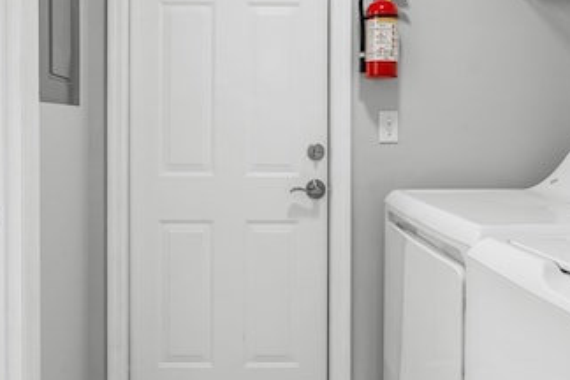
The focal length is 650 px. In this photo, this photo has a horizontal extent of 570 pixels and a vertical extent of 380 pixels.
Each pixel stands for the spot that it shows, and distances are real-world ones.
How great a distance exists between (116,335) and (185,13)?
3.85ft

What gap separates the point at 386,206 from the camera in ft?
7.47

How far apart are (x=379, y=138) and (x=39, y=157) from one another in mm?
1202

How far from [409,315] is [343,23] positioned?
1.00 metres

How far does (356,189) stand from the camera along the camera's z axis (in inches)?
92.1

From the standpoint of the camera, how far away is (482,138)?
7.76ft

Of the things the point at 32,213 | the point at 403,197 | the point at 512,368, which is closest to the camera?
the point at 512,368

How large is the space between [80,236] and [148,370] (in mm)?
600

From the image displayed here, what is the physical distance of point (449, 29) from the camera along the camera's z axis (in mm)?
2313

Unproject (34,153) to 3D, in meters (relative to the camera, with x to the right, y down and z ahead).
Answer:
(-0.63, -0.09, 1.57)

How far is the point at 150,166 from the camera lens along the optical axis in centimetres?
233

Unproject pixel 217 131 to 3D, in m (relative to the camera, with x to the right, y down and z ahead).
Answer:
(-0.25, -0.22, 2.34)

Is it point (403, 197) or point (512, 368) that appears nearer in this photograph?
point (512, 368)

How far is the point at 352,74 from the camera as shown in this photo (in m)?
2.28

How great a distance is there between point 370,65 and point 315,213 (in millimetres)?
577

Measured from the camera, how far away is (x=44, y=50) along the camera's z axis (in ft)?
5.43

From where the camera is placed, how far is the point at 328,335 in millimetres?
2433

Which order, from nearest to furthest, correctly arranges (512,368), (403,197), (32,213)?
1. (512,368)
2. (32,213)
3. (403,197)

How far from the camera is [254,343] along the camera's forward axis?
95.3 inches

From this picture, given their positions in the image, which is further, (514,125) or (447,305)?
(514,125)

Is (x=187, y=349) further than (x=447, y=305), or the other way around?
(x=187, y=349)

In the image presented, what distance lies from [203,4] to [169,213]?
774 millimetres

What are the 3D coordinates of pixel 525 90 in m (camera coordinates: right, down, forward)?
(0.85, -0.36, 2.37)
